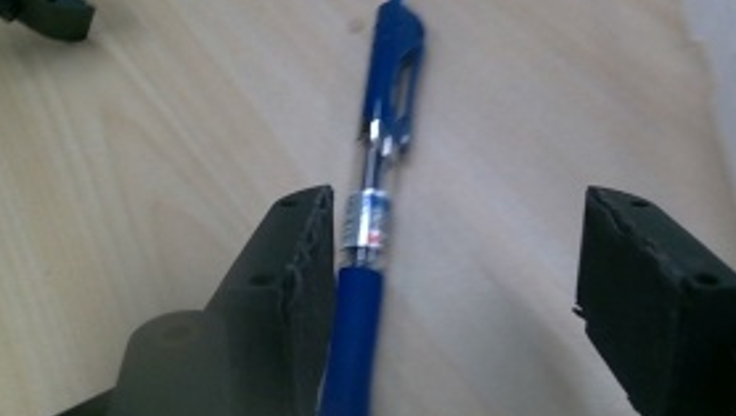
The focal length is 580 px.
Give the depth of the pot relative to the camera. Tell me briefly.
There isn't a pot in this view.

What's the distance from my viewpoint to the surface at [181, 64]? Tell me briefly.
18.9 cm.

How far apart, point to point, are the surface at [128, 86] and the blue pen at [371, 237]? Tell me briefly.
Looks like 10.3 cm.

